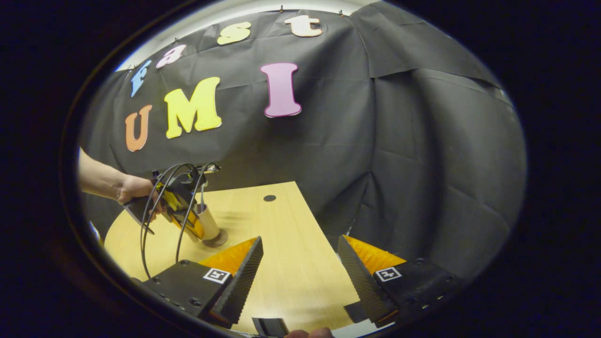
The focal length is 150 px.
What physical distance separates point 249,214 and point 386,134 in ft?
2.296

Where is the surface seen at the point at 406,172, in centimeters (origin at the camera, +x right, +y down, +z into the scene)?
(44.3, -0.6, 53.1)

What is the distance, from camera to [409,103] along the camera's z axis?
432mm

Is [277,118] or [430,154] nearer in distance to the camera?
[430,154]

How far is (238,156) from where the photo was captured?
66.5 cm

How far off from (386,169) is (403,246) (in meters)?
0.449

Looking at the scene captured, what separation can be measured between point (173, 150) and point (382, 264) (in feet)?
2.963

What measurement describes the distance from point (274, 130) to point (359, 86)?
19.47 inches

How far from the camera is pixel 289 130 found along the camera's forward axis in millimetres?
661

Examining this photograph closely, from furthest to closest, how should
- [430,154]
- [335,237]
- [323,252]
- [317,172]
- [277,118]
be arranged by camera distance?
[335,237] > [317,172] > [277,118] > [430,154] > [323,252]

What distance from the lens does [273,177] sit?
74.1cm

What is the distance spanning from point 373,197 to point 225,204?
0.735 metres

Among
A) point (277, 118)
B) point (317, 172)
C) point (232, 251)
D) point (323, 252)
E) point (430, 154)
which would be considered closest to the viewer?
point (232, 251)

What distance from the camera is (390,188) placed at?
2.063 ft

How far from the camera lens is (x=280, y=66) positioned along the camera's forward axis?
1.727 ft

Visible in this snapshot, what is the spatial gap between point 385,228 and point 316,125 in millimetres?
697

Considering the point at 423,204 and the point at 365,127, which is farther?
the point at 365,127

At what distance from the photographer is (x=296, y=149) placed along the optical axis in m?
0.702

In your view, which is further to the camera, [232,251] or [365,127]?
[365,127]

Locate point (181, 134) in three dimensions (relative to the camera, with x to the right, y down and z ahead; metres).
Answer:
(-0.608, -0.223, 0.561)

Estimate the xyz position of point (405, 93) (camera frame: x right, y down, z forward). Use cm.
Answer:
(43.2, -37.8, 43.0)

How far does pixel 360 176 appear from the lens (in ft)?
2.552

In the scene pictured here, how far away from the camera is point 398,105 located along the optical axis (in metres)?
0.491
